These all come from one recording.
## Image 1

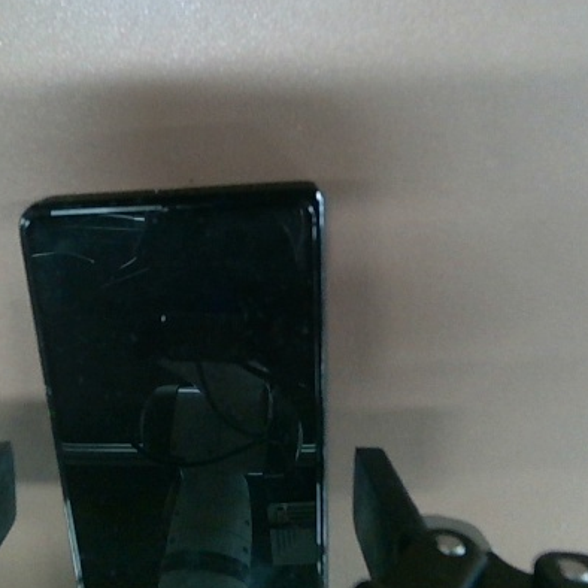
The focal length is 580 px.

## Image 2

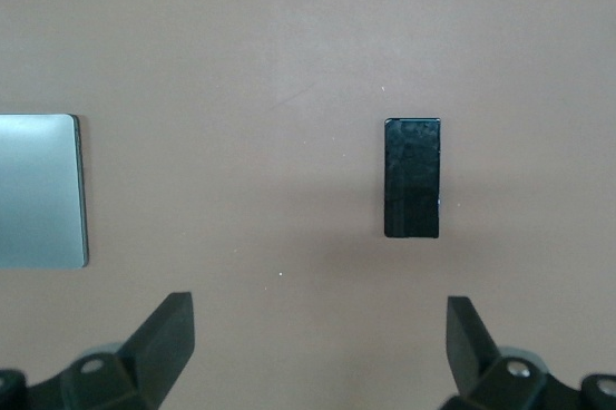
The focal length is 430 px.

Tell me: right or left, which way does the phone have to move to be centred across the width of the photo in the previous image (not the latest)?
right
